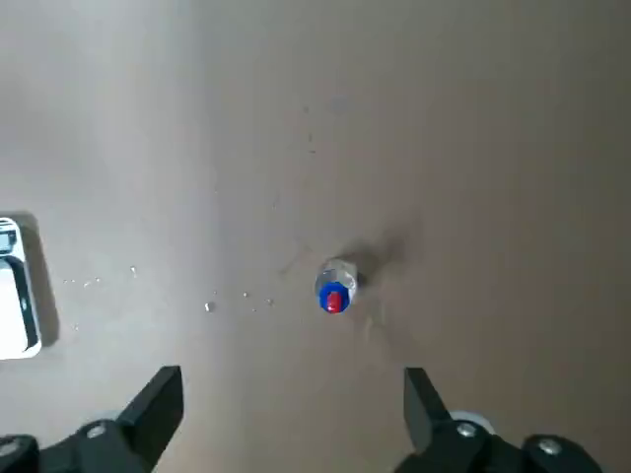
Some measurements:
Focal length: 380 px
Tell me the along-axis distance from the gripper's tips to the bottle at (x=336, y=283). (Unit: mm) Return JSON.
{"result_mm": 275}
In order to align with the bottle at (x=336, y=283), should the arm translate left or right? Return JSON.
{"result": "right"}
